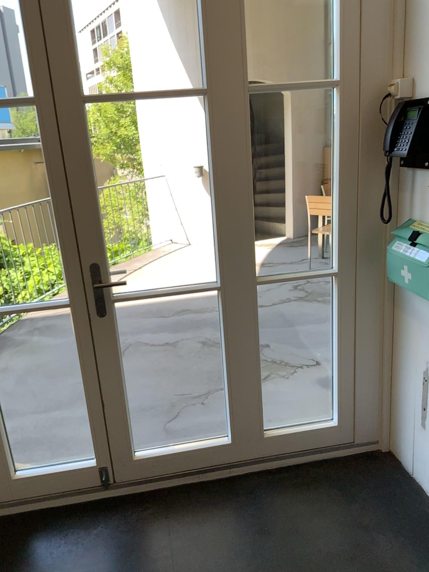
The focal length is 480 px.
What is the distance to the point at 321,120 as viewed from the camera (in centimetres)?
287

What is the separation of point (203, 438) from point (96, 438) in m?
0.59

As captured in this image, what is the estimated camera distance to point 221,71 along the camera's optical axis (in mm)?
1800

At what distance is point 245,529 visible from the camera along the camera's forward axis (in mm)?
1949

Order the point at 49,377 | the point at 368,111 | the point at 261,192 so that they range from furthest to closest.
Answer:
the point at 261,192 > the point at 49,377 > the point at 368,111

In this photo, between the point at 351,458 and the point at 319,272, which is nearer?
the point at 351,458

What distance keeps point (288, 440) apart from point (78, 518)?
1019mm

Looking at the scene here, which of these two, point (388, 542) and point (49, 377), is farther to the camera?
point (49, 377)

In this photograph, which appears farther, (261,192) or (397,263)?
(261,192)

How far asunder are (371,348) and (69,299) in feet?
4.53

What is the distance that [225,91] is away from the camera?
182cm

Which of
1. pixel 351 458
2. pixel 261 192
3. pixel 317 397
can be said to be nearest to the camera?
pixel 351 458

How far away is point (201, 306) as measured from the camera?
443 cm

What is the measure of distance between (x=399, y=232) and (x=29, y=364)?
237 cm

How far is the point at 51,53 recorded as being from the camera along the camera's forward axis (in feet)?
5.52

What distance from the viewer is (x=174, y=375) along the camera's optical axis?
3205 mm

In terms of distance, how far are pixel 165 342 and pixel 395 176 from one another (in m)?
2.27

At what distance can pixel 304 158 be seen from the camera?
307 centimetres

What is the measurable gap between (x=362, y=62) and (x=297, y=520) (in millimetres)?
1864

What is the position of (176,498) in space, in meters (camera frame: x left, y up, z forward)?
(0.17, -0.99, 2.16)

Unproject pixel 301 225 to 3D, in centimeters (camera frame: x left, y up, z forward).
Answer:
(-66, 41, 359)

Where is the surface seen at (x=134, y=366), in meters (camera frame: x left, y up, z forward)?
(0.56, -0.61, 3.36)

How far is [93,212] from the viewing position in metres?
1.91
